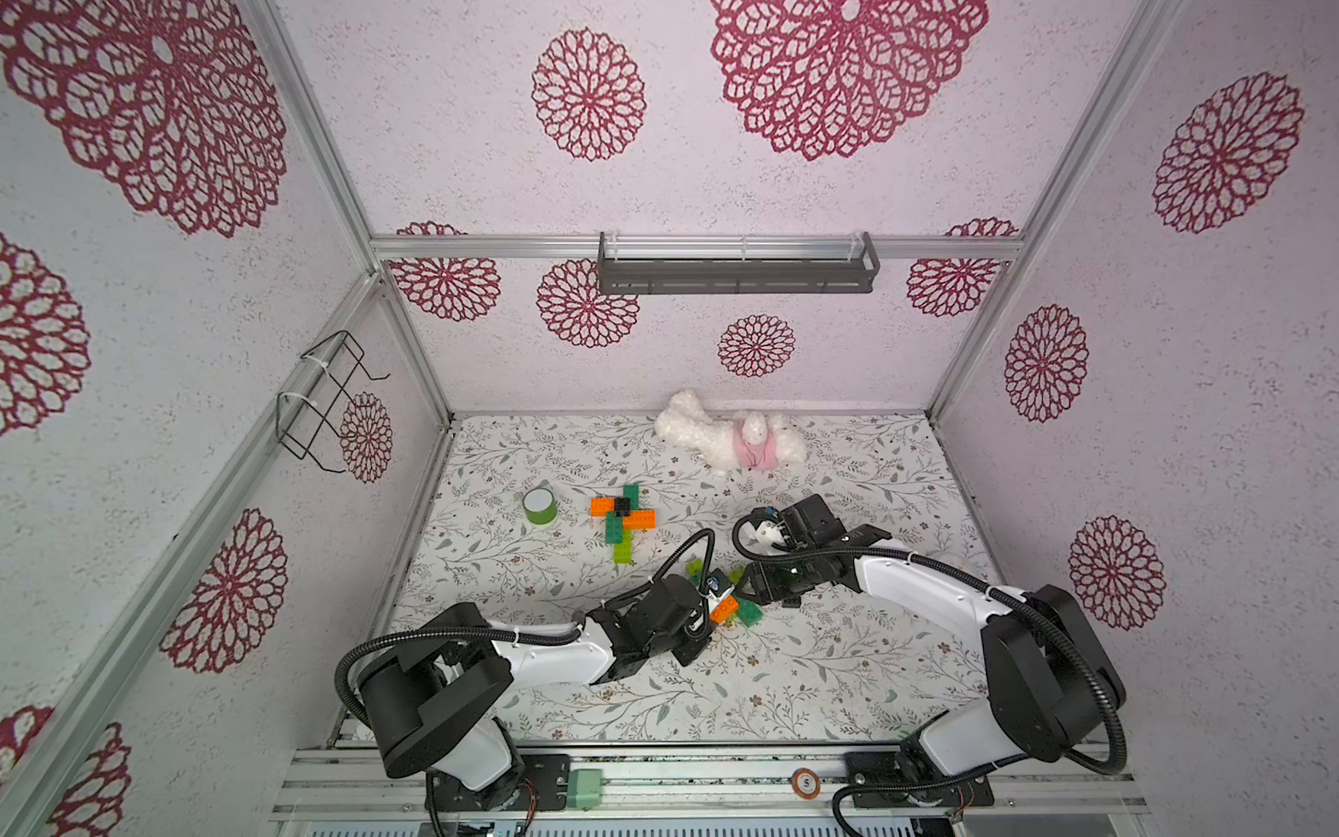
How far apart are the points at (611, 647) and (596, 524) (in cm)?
44.5
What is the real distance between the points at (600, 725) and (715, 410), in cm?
74.6
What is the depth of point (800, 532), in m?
0.734
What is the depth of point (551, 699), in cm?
83.6
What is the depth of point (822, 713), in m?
0.820
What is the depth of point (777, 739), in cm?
80.0
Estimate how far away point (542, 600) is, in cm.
94.5
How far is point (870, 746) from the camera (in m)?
0.794
